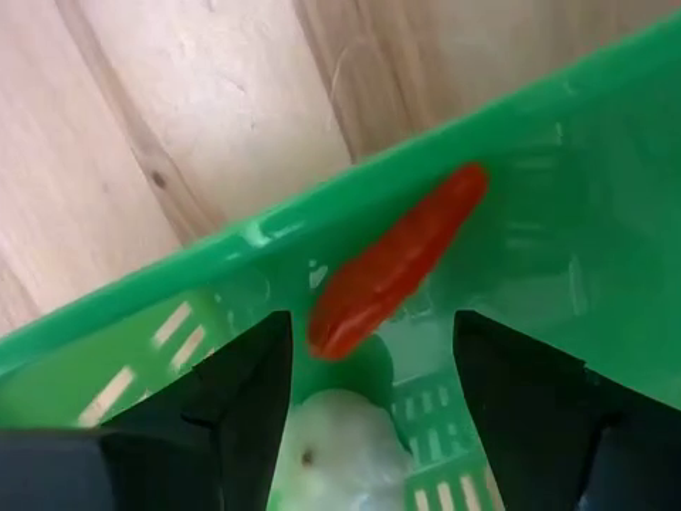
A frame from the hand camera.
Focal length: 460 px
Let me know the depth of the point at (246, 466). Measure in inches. 2.8 inches
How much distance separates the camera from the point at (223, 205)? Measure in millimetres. 111 millimetres
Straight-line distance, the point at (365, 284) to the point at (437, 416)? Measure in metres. 0.055 metres
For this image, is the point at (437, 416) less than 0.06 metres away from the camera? no
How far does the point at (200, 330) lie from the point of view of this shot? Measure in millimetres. 122 millimetres
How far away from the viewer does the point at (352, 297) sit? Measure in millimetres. 106 millimetres
